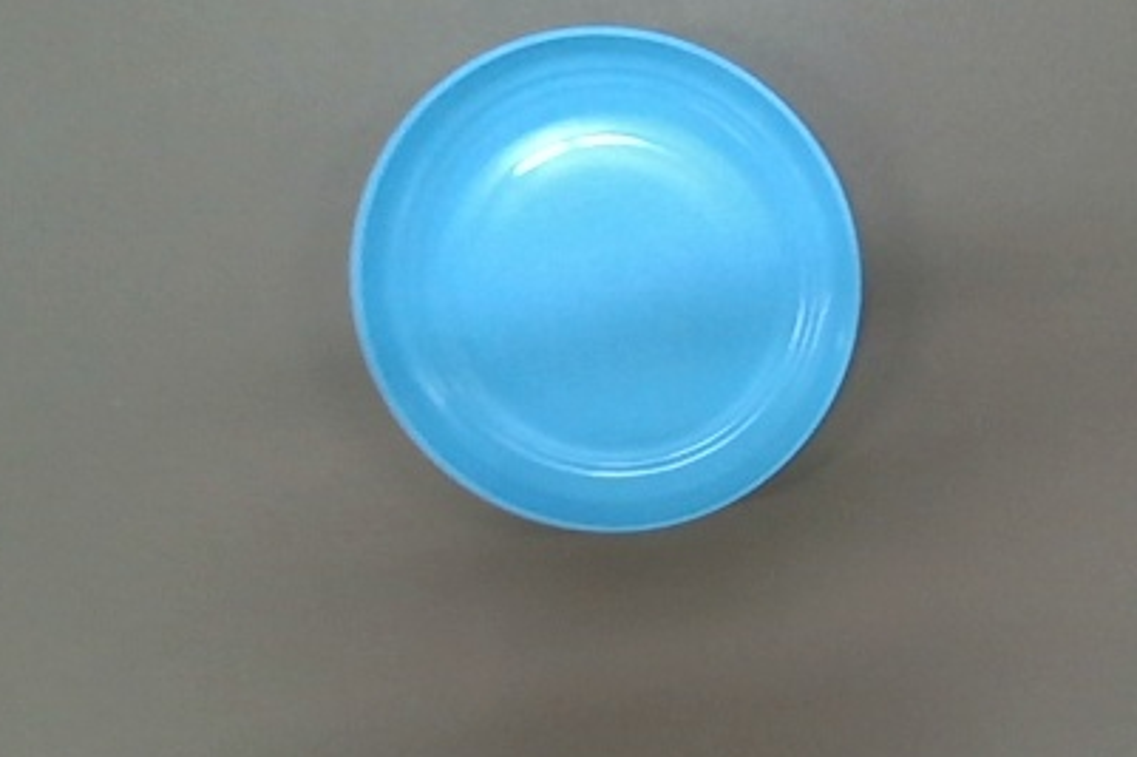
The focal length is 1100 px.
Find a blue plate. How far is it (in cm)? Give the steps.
Location: (608, 282)
Opposite edges: (353, 279), (857, 279)
Span in pixels = 857 - 353 = 504 px
Physical span: about 19.5 cm
Depth = focal length * physical span / span in pixels = 1100 * 19.5 / 504 = 42.6 cm
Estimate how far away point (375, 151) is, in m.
0.43
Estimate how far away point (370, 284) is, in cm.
42.5
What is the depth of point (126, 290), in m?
0.44
